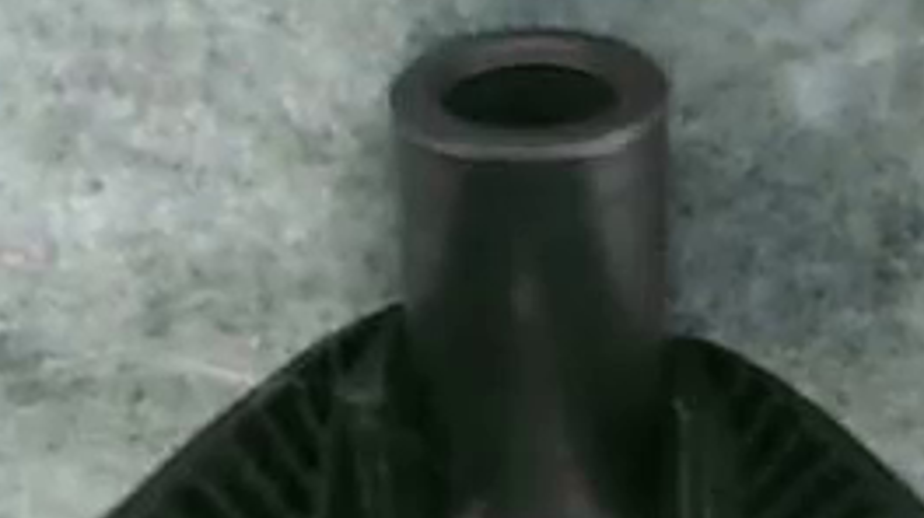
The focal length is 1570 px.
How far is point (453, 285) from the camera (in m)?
0.105
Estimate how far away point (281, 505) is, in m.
0.102
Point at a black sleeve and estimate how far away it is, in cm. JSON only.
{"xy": [533, 274], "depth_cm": 10.3}
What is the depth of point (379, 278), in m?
0.123
